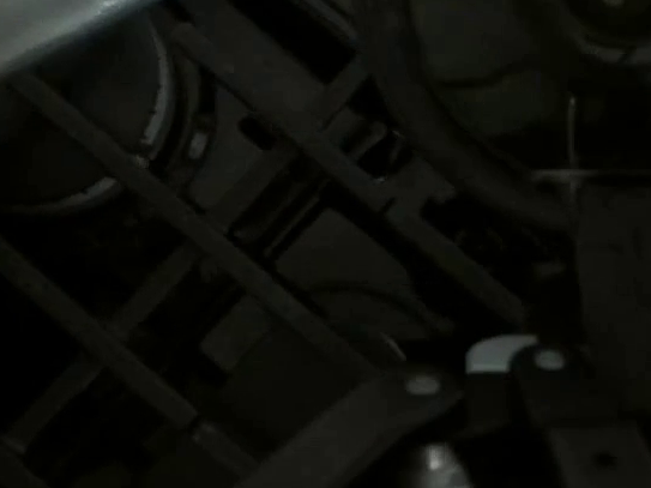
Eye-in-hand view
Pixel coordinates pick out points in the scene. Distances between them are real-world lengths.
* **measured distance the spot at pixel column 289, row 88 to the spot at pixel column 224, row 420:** 0.14 metres
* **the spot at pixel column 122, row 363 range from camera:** 0.32 metres
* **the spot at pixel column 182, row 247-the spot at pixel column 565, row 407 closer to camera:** the spot at pixel column 565, row 407
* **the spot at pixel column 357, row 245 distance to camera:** 0.37 metres
